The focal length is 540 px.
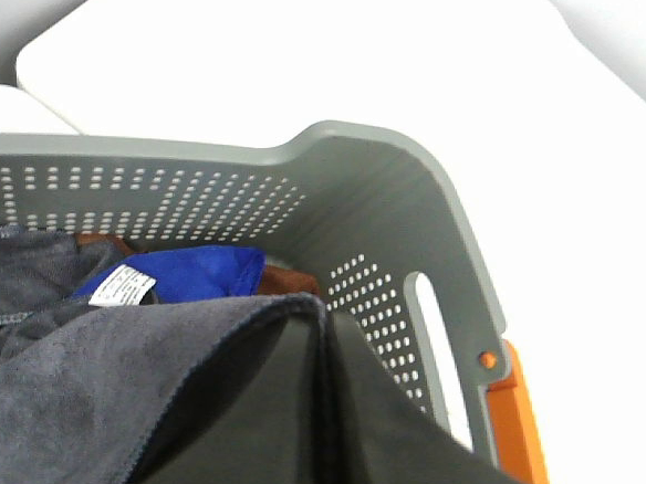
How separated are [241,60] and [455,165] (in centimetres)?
25.1

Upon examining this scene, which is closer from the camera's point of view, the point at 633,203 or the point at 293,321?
the point at 293,321

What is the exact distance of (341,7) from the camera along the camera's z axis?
59.3 centimetres

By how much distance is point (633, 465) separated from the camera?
558 mm

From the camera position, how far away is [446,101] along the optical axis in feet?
2.024

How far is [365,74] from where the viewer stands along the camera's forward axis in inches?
22.68

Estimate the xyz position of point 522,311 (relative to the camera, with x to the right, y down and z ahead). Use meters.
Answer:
(0.202, 0.070, 0.563)

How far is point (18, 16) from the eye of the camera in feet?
1.319

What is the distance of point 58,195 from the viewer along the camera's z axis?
0.957 ft

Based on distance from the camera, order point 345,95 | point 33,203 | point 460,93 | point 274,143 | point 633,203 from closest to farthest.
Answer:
point 33,203
point 274,143
point 345,95
point 460,93
point 633,203

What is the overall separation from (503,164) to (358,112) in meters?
0.188

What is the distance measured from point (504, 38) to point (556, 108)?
0.114 metres

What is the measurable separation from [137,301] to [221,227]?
0.275 feet

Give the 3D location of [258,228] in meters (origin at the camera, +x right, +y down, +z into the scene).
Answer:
(-0.047, -0.010, 0.391)

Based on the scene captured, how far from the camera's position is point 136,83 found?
0.453 m

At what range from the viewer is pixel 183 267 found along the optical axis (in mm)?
342

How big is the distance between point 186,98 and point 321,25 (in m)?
0.187

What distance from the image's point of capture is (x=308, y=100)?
0.530 m

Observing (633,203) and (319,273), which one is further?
(633,203)

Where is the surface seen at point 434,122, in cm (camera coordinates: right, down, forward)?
(12.3, -13.3, 59.8)

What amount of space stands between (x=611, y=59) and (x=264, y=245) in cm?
67.4

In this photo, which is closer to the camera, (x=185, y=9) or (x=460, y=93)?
(x=185, y=9)

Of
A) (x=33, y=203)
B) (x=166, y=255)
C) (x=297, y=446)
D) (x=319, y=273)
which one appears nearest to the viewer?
(x=297, y=446)
